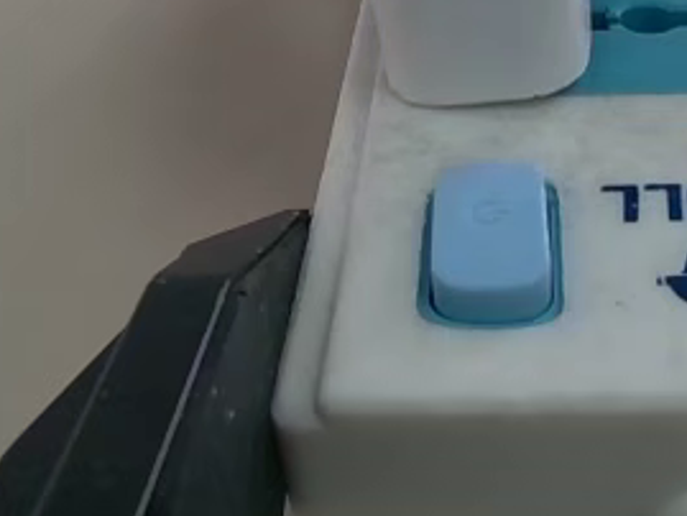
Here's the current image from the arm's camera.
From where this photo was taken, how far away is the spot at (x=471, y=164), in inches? around 4.0 inches
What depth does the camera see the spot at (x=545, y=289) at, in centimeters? around 8.5 centimeters
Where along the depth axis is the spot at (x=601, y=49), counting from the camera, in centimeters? around 11.2 centimeters
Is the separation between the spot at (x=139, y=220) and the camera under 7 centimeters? no
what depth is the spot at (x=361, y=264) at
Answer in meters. around 0.094 meters
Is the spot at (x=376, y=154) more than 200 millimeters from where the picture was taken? no
